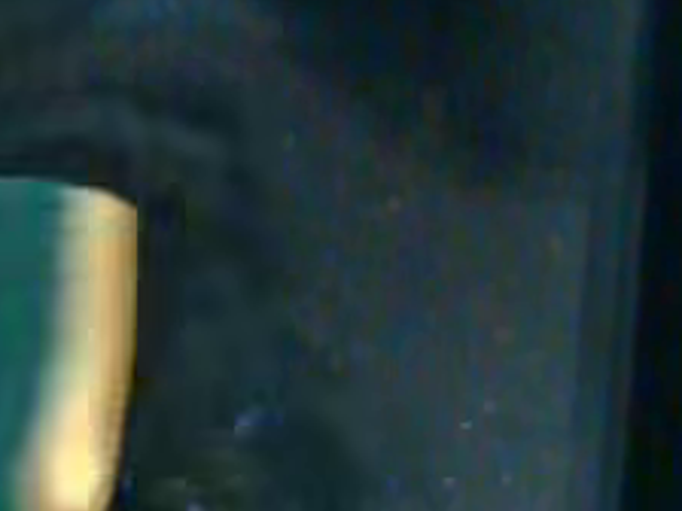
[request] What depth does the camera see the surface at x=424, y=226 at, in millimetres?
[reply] Somewhere near 174 mm.
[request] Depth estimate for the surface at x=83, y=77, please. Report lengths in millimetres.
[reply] Around 165 mm.
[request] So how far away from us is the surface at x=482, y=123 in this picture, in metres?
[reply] The surface at x=482, y=123 sits about 0.178 m away.
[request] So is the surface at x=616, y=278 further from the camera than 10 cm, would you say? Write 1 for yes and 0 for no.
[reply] 1
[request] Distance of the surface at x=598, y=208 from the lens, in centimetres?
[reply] Its depth is about 18.1 cm.
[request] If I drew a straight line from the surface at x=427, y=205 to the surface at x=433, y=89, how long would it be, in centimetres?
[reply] It comes to 2.1 cm.
